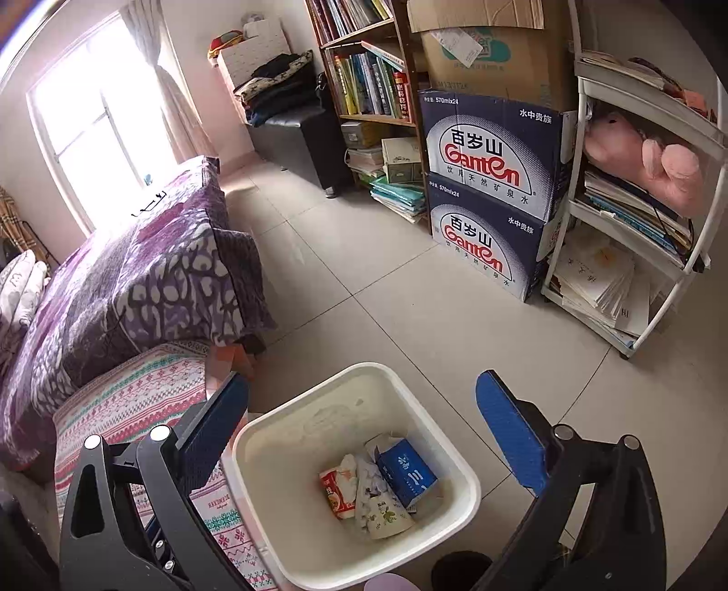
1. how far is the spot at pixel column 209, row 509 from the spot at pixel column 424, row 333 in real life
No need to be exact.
about 0.57 meters
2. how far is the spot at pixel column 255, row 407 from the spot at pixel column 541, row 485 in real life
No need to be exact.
about 0.67 meters
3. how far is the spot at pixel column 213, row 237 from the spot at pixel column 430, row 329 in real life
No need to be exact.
about 0.53 meters
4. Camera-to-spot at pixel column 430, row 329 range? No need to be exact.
about 0.66 meters
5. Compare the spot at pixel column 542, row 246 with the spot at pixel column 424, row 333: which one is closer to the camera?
the spot at pixel column 542, row 246
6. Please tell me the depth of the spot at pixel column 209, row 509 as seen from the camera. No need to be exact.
about 0.22 meters
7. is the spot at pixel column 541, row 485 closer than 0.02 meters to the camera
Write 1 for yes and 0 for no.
0
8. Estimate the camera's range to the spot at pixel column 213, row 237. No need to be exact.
about 0.51 meters
